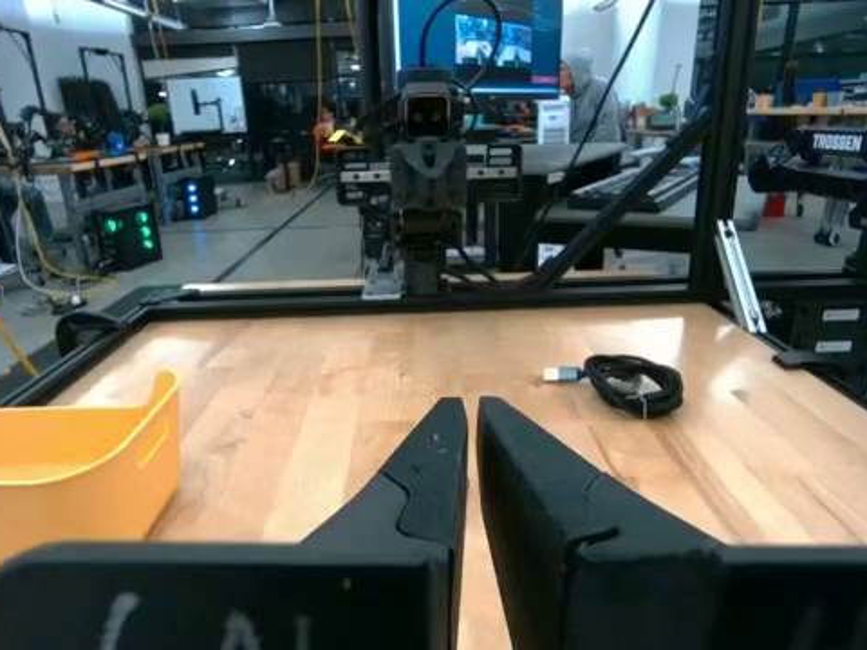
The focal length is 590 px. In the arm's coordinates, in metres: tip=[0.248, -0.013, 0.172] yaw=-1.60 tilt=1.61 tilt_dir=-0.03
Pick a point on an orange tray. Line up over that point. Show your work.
Orange tray: at (17, 484)
Where the gripper would land: below the picture
Offset right in the picture ≈ -0.208 m
Offset up in the picture ≈ 0.145 m
Picture right, in the arm's axes = (cos(yaw), sin(yaw)) = (cos(-1.60), sin(-1.60)) = (-0.029, -1.000)
Picture up, in the arm's axes = (-sin(yaw), cos(yaw)) = (1.000, -0.029)
Move = offset right × picture right + offset up × picture up = -0.208 × (-0.029, -1.000) + 0.145 × (1.000, -0.029) = (0.151, 0.204) m
Target = tip + move = (0.248, -0.013) + (0.151, 0.204) = (0.399, 0.191) m
Distance to move = √(0.151² + 0.204²) = 0.254 m
Already lined up (within 0.02 m)? 0.254 ≥ 0.02, so no
